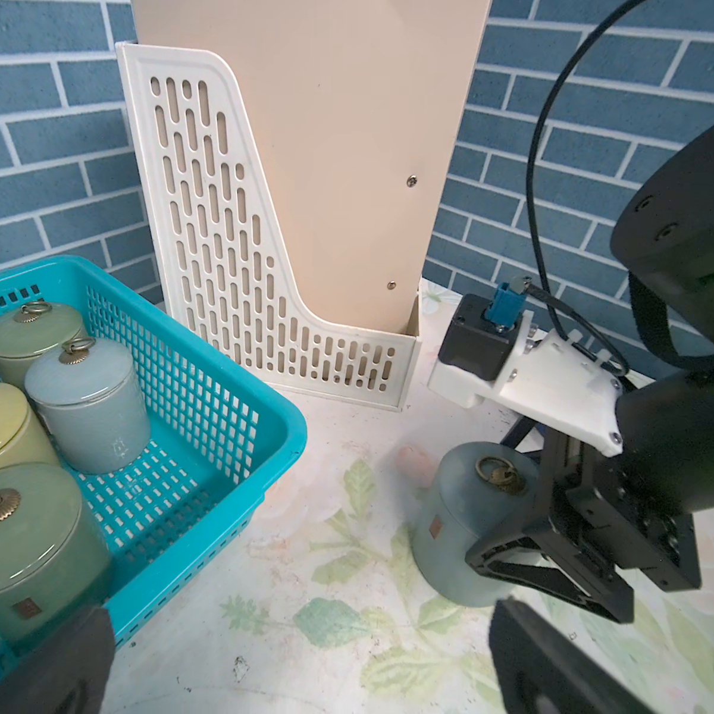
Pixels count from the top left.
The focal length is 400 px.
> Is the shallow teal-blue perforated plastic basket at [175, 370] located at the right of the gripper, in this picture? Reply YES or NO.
NO
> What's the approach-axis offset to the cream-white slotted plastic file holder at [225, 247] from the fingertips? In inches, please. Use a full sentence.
The remaining forward travel before the fingers are even with the cream-white slotted plastic file holder at [225, 247] is 11.9 inches.
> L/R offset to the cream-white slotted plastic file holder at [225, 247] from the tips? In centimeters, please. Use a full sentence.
Compared with the fingertips, the cream-white slotted plastic file holder at [225, 247] sits off to the side by 6.8 centimeters to the left.
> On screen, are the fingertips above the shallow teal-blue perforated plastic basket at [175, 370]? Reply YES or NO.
NO.
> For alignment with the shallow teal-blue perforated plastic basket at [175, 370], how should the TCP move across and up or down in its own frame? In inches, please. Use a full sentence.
Aligning the claw with the shallow teal-blue perforated plastic basket at [175, 370] in the gripper's own frame takes 4.3 inches to the left and 2.4 inches down.
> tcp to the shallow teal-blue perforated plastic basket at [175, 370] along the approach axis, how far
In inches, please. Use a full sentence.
The axial distance from the jaws to the shallow teal-blue perforated plastic basket at [175, 370] is 9.8 inches.
